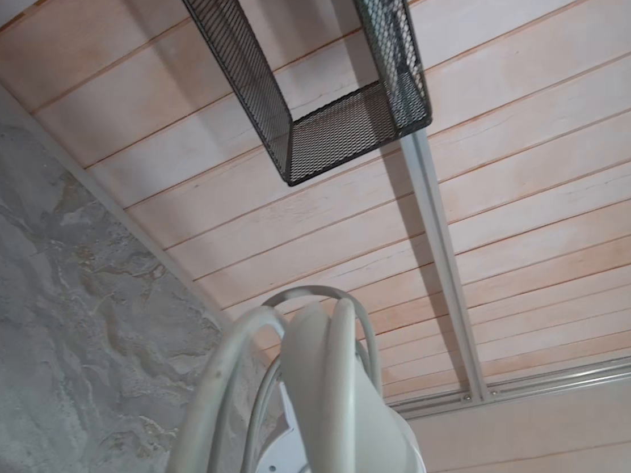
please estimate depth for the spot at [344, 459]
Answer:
Estimated at 6.8 centimeters.
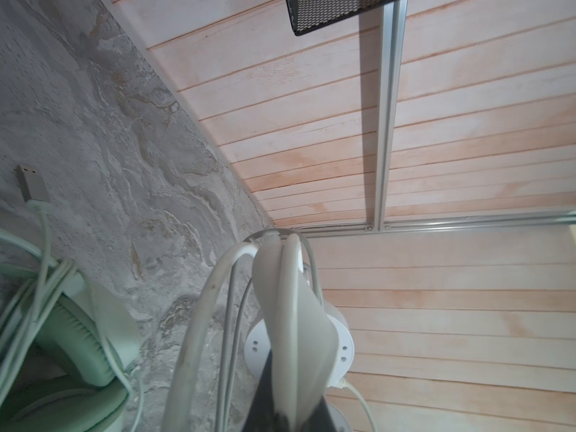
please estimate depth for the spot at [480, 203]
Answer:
Estimated at 76.1 centimeters.
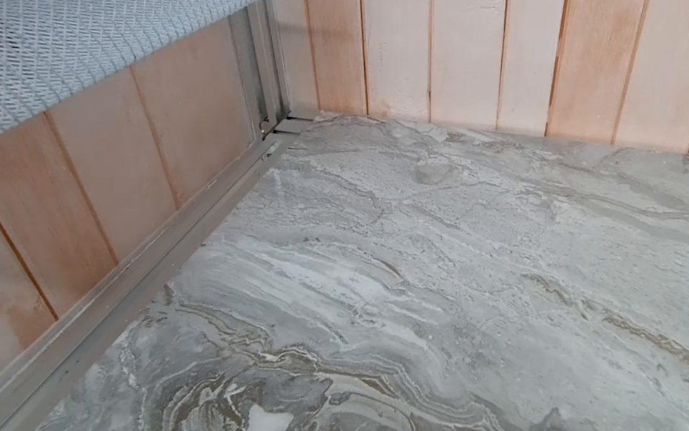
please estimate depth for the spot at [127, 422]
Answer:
Estimated at 24.5 centimeters.
